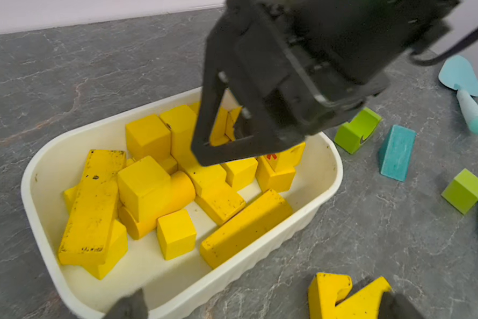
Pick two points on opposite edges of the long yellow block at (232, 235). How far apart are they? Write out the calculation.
Real span ≈ 8.8 cm
Edge pixels: (203, 257), (283, 199)
Span in pixels = √((283 - 203)² + (257 - 199)²) = 99 px
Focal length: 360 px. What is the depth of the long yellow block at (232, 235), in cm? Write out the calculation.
Distance from the camera = focal length × real span / span in pixels = 360 × 8.8 / 99 = 32.0 cm
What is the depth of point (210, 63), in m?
0.176
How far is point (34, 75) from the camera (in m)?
0.438
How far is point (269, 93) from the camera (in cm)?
15.3
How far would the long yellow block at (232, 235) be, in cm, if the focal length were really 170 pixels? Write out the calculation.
Distance from the camera = focal length × real span / span in pixels = 170 × 8.8 / 99 = 15.1 cm
